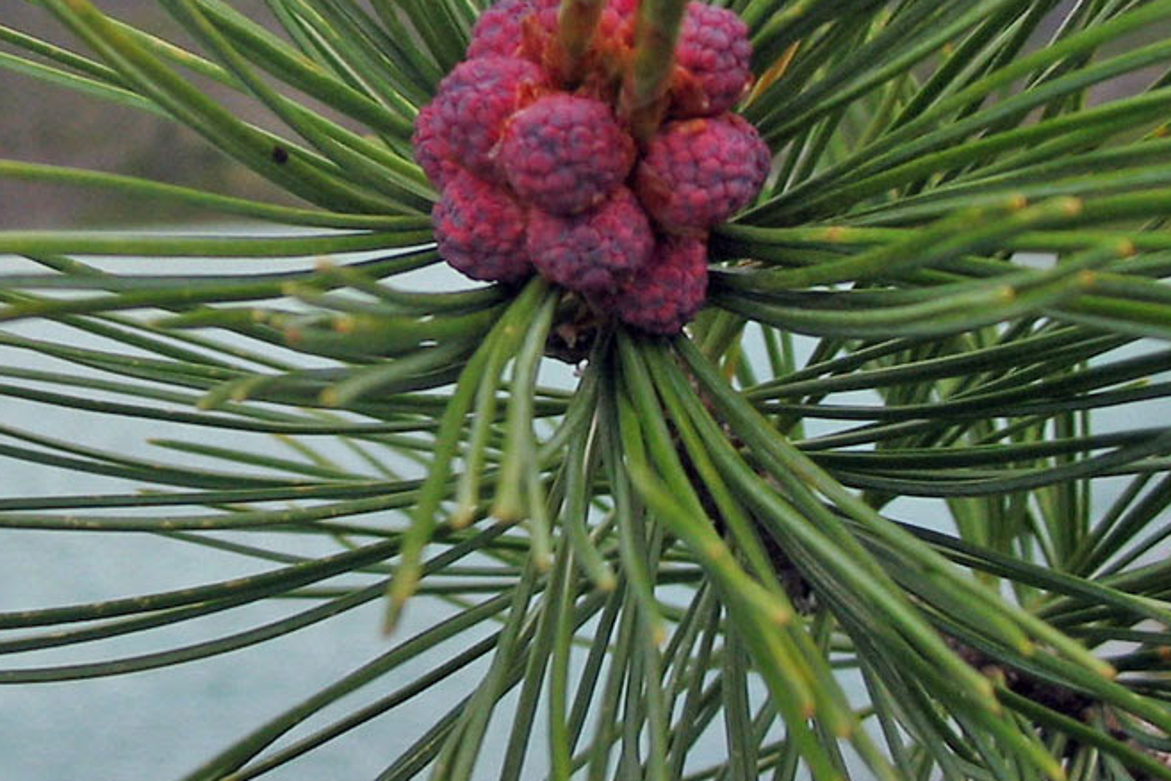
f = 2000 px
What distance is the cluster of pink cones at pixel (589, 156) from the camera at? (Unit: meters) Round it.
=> Maybe 0.14 m.
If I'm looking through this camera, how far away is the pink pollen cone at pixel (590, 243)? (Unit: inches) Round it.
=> 6 in, roughly.
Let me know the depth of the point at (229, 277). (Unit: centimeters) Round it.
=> I'd estimate 14 cm.
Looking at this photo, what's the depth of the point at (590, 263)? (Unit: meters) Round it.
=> The camera is 0.14 m from the point at (590, 263).
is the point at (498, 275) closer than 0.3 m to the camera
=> yes
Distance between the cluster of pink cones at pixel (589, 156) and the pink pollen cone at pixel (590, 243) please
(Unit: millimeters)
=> roughly 6 mm
